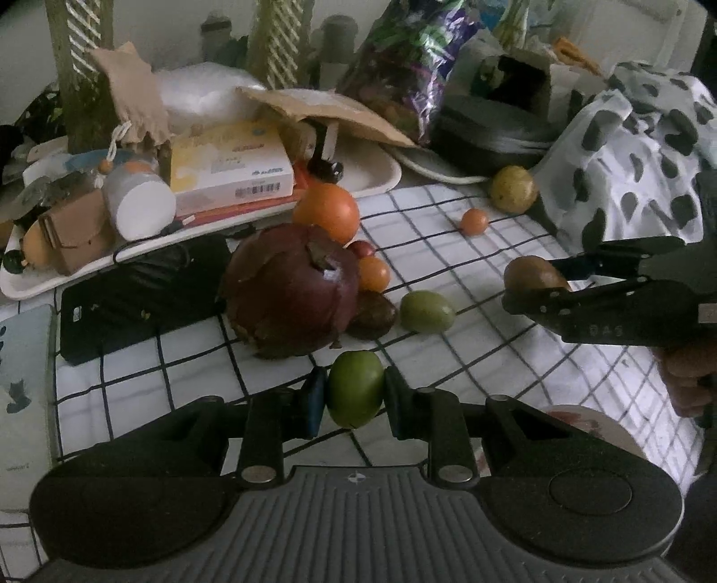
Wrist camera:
From the image, the width of the big dark red fruit at [291, 289] is estimated at 3 inches.
The white tray at [368, 177] appears at a camera distance of 13 inches.
The small green fruit at [355, 395] lies at a distance from the white tray at [368, 177] of about 10 inches.
The yellow box at [233, 164] and the big dark red fruit at [291, 289] sit about 7 inches from each other.
